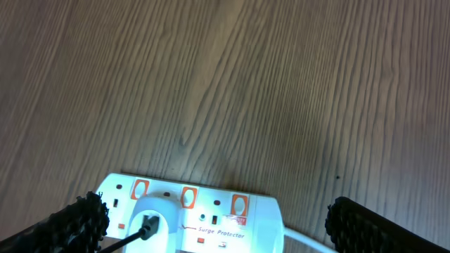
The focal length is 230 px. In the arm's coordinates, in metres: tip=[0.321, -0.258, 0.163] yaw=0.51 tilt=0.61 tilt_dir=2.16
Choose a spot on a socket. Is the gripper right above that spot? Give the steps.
Socket: at (246, 218)
Where the gripper would land: (232, 181)
Gap right in the image ~ 0.015 m
Gap up in the image ~ -0.035 m
Image right, in the arm's axes = (cos(yaw), sin(yaw)) = (cos(0.51), sin(0.51)) = (0.873, 0.488)
Image up, in the arm's axes = (-sin(yaw), cos(yaw)) = (-0.488, 0.873)
Move = gap right * image right + gap up * image up = 0.015 * (0.873, 0.488) + (-0.035) * (-0.488, 0.873) = (0.030, -0.023) m
Target = tip + move = (0.321, -0.258) + (0.030, -0.023) = (0.351, -0.281) m
Distance to move = sqrt(0.030**2 + (-0.023)**2) = 0.038 m
Lined up (within 0.02 m)? 0.038 >= 0.02, so no
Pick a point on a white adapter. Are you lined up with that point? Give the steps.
White adapter: at (160, 206)
Where the gripper would land: (232, 181)
Gap right in the image ~ -0.065 m
Gap up in the image ~ -0.020 m
Image right, in the arm's axes = (cos(yaw), sin(yaw)) = (cos(0.51), sin(0.51)) = (0.873, 0.488)
Image up, in the arm's axes = (-sin(yaw), cos(yaw)) = (-0.488, 0.873)
Move = gap right * image right + gap up * image up = -0.065 * (0.873, 0.488) + (-0.020) * (-0.488, 0.873) = (-0.047, -0.049) m
Target = tip + move = (0.321, -0.258) + (-0.047, -0.049) = (0.274, -0.307) m
Distance to move = sqrt((-0.047)**2 + (-0.049)**2) = 0.068 m
Lined up (within 0.02 m)? 0.068 >= 0.02, so no
